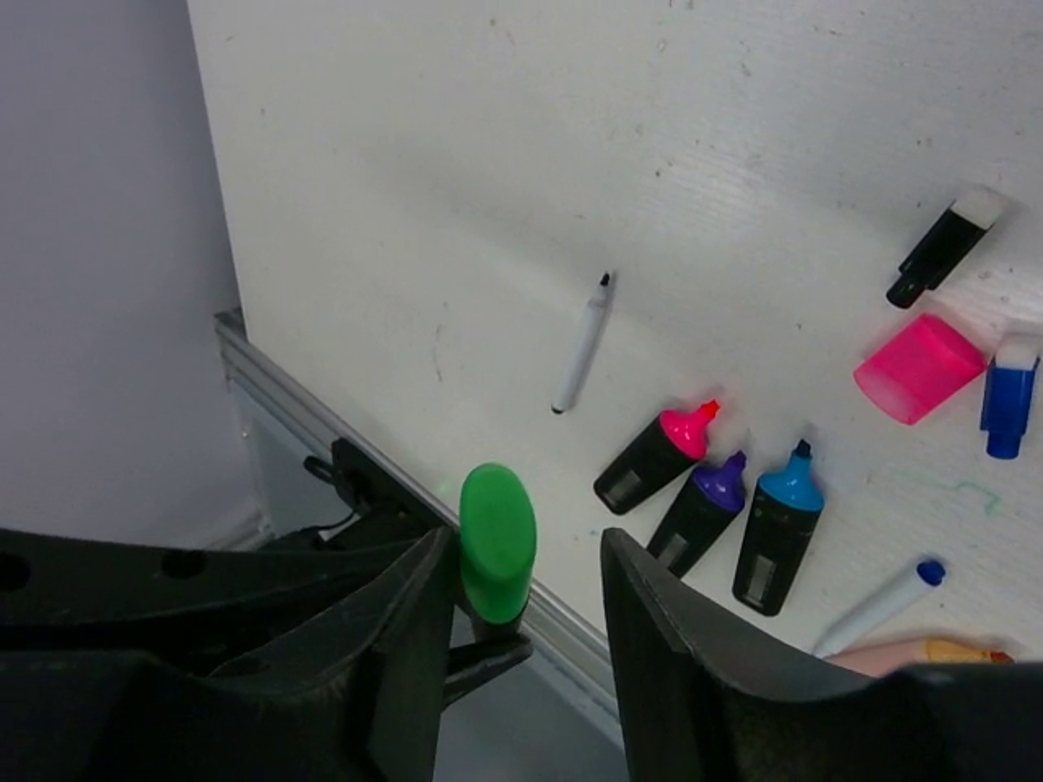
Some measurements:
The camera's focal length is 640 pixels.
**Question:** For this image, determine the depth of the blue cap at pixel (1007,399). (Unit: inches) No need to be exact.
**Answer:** 8

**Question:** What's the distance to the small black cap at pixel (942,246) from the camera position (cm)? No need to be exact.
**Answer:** 19

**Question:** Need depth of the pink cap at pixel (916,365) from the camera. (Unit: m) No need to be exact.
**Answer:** 0.21

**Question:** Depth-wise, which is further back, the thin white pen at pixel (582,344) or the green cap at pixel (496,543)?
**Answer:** thin white pen

